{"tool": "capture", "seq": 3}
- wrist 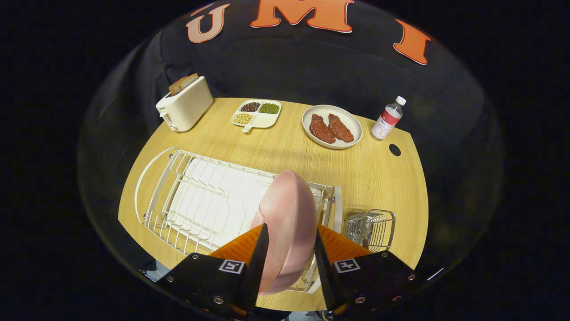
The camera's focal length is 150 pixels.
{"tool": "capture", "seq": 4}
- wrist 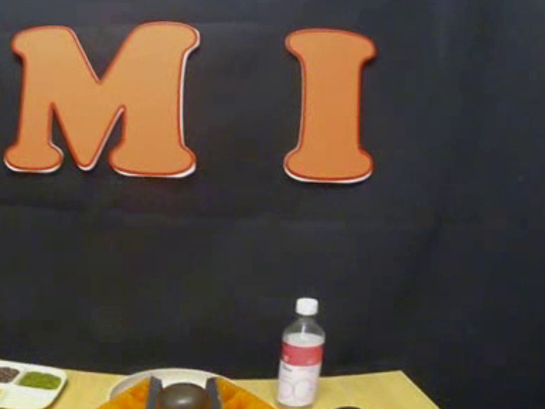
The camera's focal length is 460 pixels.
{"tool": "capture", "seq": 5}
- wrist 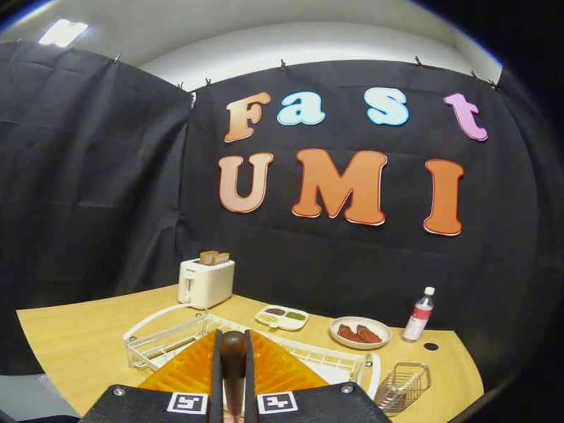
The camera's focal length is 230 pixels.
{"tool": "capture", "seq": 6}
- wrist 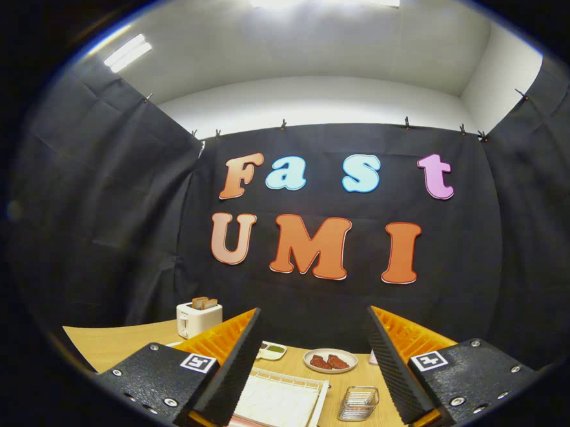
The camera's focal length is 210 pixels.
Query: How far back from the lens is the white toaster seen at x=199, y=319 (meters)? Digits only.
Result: 0.636
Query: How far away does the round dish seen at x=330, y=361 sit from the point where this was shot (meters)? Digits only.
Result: 0.554
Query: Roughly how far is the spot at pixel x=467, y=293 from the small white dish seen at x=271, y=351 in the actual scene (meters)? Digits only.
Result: 0.834
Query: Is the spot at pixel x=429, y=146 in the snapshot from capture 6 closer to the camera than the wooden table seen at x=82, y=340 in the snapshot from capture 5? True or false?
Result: False
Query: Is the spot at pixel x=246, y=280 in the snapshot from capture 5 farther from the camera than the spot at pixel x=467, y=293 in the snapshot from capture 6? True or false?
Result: True
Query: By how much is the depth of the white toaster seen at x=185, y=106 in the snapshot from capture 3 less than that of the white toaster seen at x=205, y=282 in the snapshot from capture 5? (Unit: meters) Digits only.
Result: 0.280
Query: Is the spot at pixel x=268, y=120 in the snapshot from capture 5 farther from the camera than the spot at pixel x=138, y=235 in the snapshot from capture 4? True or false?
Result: True
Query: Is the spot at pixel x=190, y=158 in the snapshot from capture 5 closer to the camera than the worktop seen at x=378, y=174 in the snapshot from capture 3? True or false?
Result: False
